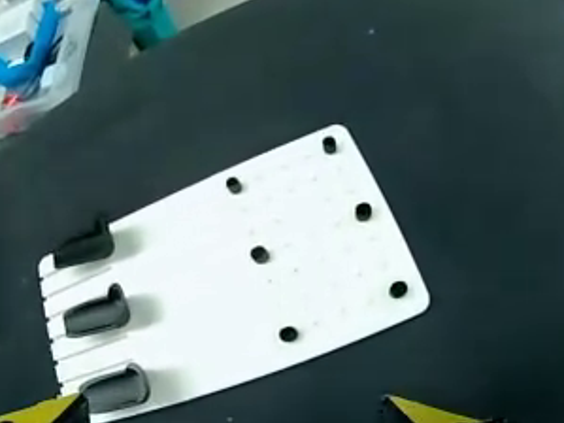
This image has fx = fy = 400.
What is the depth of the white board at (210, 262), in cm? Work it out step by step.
True size ≈ 16.1 cm
Opposite edges: (180, 191), (261, 379)
Apparent size = √((261 - 180)² + (379 - 191)²) = 205 px
Depth = focal length · true size / apparent size = 400 · 16.1 / 205 = 31.4 cm
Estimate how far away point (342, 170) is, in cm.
29.0
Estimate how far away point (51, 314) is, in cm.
33.0
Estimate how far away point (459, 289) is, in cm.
25.1
